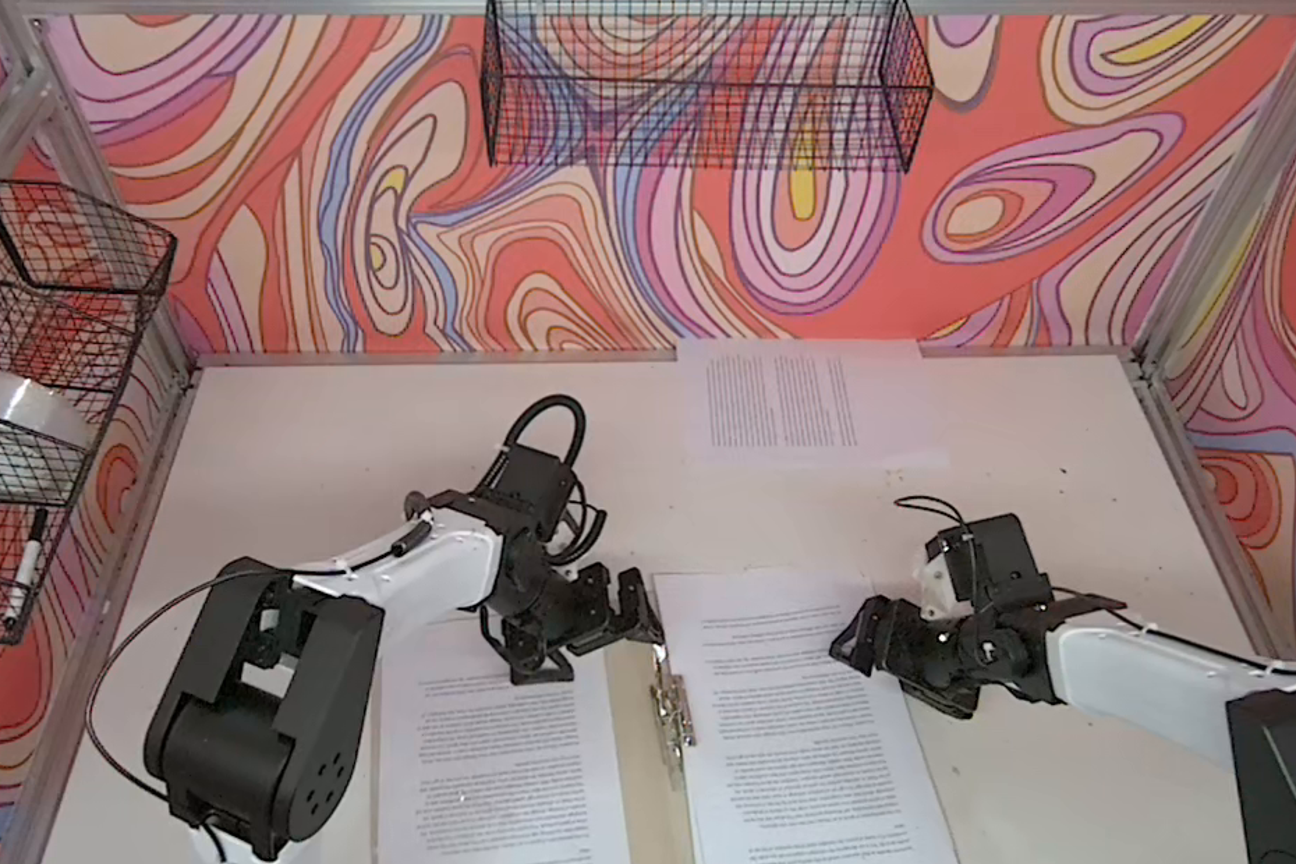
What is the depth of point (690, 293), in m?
1.217
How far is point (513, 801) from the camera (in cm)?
88.9
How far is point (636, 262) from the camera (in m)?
1.189
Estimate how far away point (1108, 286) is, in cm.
122.3
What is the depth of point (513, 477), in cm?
81.9
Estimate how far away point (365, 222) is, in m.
1.130
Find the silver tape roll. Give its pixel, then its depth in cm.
(0, 434), 71.1 cm
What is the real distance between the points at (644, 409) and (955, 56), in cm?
50.7
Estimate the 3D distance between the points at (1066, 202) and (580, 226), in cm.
54.0
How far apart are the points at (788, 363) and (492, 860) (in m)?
0.670
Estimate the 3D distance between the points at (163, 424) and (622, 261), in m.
0.584
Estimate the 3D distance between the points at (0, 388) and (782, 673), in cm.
69.5
